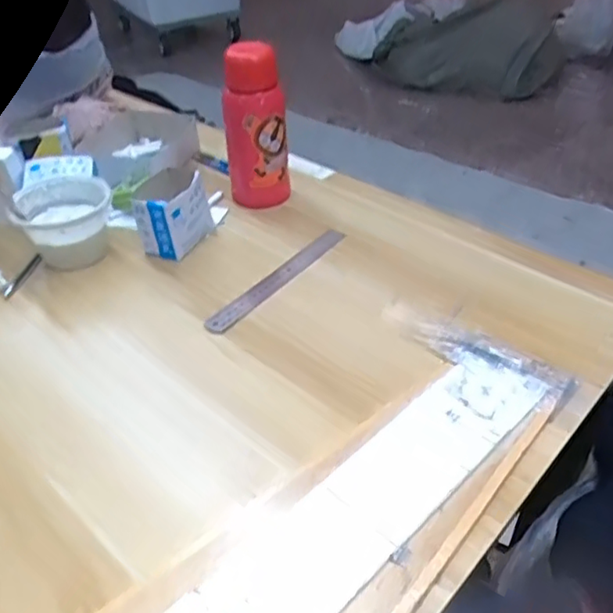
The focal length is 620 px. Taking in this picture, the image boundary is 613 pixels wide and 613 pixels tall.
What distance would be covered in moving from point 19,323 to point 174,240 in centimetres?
19.0

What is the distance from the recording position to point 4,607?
0.417 metres

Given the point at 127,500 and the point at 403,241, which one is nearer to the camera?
the point at 127,500

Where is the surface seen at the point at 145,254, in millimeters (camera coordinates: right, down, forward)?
(-194, -63, 745)

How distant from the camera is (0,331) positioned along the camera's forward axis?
64.0 centimetres

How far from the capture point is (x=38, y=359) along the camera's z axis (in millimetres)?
600

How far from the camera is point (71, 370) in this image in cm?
58.9

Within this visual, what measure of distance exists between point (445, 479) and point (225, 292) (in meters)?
0.334

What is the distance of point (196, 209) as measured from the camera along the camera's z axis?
0.734 meters

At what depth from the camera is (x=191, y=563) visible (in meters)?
0.438

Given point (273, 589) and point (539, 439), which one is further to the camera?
point (539, 439)

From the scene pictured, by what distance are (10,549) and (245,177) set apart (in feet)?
1.719

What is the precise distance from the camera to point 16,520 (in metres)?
0.470

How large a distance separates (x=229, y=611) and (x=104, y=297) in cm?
38.7

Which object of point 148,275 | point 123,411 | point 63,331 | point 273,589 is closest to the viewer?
point 273,589

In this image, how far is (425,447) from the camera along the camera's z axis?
1.636 ft

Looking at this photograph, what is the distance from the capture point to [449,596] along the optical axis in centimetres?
41.7

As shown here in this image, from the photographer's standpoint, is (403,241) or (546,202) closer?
(403,241)

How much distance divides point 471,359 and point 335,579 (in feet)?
0.819

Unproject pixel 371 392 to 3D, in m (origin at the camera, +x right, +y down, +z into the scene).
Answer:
(0.060, 0.079, 0.567)

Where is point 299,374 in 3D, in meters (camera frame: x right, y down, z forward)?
(-0.006, 0.064, 0.582)

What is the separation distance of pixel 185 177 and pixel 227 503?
1.455ft

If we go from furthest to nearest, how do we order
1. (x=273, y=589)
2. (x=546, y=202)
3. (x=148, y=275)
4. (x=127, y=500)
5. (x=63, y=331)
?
(x=546, y=202)
(x=148, y=275)
(x=63, y=331)
(x=127, y=500)
(x=273, y=589)
